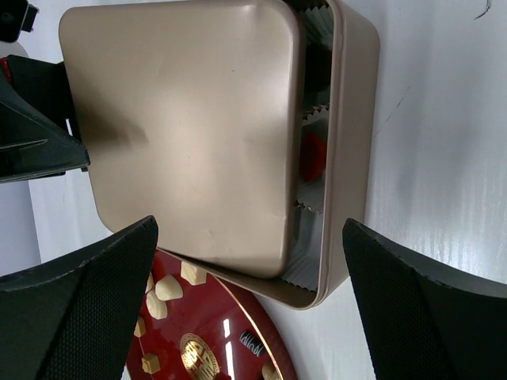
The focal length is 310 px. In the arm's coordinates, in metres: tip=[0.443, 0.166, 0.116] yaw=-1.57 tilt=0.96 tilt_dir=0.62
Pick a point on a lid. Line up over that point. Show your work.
Lid: pixel (185, 87)
Spot straight below the gripper: (313, 207)
Offset right in the picture ≈ -0.068 m
Offset up in the picture ≈ 0.075 m
Picture right, in the arm's axes = (cos(yaw), sin(yaw)) = (cos(-1.57), sin(-1.57)) = (0.001, -1.000)
Picture up, in the arm's axes = (-sin(yaw), cos(yaw)) = (1.000, 0.001)
Move = offset right · picture right + offset up · picture up = -0.068 · (0.001, -1.000) + 0.075 · (1.000, 0.001) = (0.075, 0.068) m
Target = tip + move = (0.443, 0.166) + (0.075, 0.068) = (0.518, 0.234) m
Distance to move = √(0.075² + 0.068²) = 0.101 m
Already lined up (within 0.02 m)? 0.101 ≥ 0.02, so no
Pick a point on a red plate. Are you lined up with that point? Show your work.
Red plate: pixel (204, 324)
Spot straight below the gripper: (313, 207)
Offset right in the picture ≈ -0.150 m
Offset up in the picture ≈ -0.159 m
Picture right, in the arm's axes = (cos(yaw), sin(yaw)) = (cos(-1.57), sin(-1.57)) = (0.001, -1.000)
Picture up, in the arm's axes = (-sin(yaw), cos(yaw)) = (1.000, 0.001)
Move = offset right · picture right + offset up · picture up = -0.150 · (0.001, -1.000) + (-0.159) · (1.000, 0.001) = (-0.159, 0.150) m
Target = tip + move = (0.443, 0.166) + (-0.159, 0.150) = (0.284, 0.316) m
Distance to move = √((-0.159)² + 0.150²) = 0.219 m
Lined up (within 0.02 m)? 0.219 ≥ 0.02, so no
